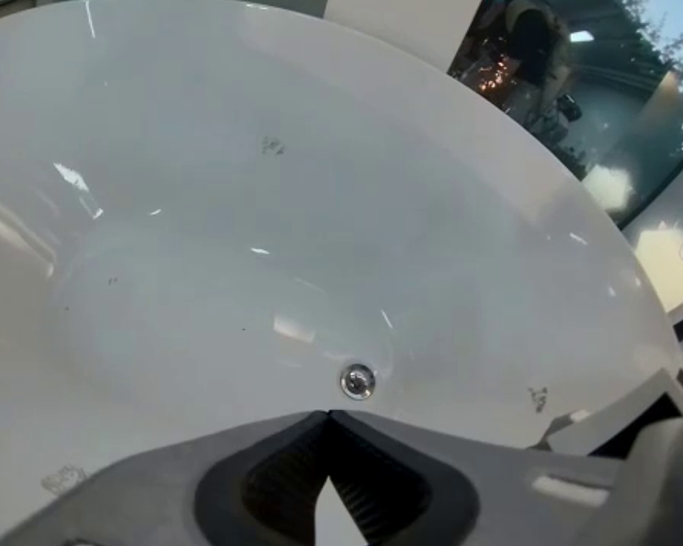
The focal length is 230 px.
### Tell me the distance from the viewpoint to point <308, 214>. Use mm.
404 mm.

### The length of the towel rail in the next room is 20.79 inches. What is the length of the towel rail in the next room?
The towel rail in the next room is 20.79 inches long.

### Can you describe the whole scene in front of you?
You are looking down into a smooth, rounded white tub with a round metal drain and a few faint grey marks on its surface. Bright reflections shine on the glossy finish. A gripper with dark, ribbed fingers is at the bottom, and a dark, glassy area with reflections is at the upper right.

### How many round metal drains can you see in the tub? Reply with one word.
One

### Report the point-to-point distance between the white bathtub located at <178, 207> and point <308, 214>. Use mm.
253 mm.

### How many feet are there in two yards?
Six feet

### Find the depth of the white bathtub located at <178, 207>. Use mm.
382 mm.

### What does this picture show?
It shows a glossy white basin, like a bathtub, seen from above with a gripper at the bottom of the view.

